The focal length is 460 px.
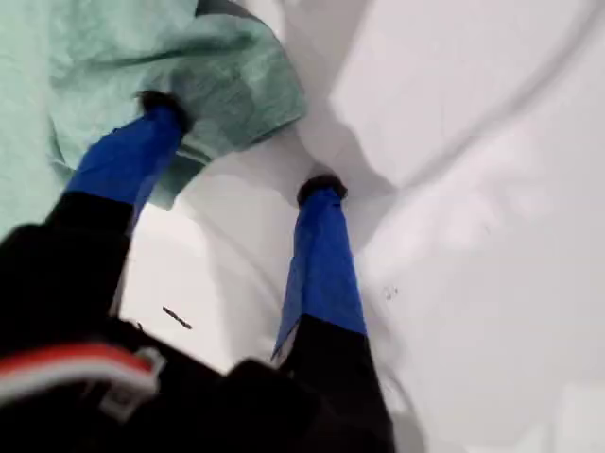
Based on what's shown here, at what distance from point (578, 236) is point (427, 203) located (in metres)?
0.057

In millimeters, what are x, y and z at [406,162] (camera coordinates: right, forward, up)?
(42, 181, 25)

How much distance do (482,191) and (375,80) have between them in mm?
59

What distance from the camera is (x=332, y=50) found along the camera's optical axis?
16.8 cm

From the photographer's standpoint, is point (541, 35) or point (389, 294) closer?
point (541, 35)

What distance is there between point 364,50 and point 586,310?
0.140 meters

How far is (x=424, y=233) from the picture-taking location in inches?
7.70

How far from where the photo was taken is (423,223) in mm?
193

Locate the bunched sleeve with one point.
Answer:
(222, 76)

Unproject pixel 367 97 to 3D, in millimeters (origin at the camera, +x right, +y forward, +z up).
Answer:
(25, 173, 48)

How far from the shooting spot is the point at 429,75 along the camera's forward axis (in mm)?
163

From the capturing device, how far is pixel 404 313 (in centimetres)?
21.8

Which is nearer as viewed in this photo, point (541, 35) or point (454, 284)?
point (541, 35)

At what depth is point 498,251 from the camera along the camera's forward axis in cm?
19.1

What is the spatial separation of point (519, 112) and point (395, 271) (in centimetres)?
8.2

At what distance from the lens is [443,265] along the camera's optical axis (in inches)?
7.91

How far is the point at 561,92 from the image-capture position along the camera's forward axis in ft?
0.511
